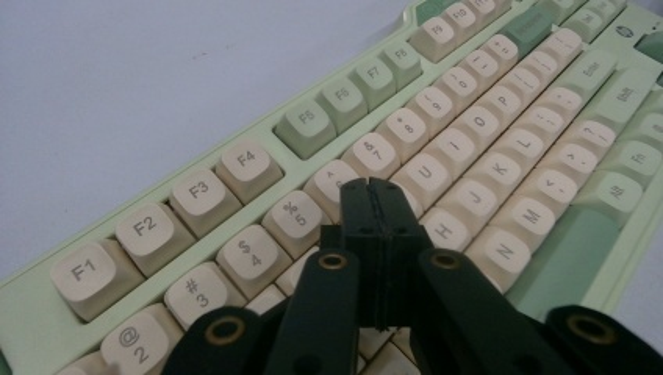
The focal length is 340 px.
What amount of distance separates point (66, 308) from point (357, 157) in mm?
102

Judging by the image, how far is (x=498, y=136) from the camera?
0.484 ft

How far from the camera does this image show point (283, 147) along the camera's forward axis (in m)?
0.132

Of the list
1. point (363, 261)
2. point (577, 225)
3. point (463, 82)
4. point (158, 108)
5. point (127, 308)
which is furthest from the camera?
point (158, 108)

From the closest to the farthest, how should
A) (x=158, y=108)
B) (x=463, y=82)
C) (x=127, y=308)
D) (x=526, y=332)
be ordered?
(x=526, y=332), (x=127, y=308), (x=463, y=82), (x=158, y=108)

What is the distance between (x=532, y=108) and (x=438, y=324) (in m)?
0.131

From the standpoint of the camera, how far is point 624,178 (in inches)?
5.23

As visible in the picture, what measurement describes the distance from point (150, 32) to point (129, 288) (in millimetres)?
177

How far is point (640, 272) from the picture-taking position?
142mm

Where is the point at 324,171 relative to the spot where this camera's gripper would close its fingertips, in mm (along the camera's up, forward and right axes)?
(13, 7, -12)

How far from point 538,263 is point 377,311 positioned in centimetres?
7.2

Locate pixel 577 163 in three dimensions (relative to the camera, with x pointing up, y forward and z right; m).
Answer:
(0.010, 0.134, 0.098)

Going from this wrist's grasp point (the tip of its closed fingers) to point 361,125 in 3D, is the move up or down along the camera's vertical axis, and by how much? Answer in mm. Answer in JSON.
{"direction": "up", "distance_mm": 33}

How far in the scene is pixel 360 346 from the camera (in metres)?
0.099

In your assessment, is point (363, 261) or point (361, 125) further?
point (361, 125)

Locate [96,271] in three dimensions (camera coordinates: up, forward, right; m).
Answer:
(-0.024, 0.096, -0.067)

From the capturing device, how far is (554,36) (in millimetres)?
175

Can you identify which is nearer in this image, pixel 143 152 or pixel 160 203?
pixel 160 203

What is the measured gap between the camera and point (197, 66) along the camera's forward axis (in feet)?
0.647

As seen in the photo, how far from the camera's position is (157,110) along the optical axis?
0.179m

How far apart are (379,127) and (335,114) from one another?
18mm

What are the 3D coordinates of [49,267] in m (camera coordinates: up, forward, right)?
(-0.025, 0.104, -0.087)

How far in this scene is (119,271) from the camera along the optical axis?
9.8 cm

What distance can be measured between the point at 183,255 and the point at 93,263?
0.95 inches

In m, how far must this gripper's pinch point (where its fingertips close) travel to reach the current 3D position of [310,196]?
0.018

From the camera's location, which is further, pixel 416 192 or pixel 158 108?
pixel 158 108

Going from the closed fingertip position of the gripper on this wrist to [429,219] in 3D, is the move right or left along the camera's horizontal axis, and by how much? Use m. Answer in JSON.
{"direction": "right", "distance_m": 0.024}
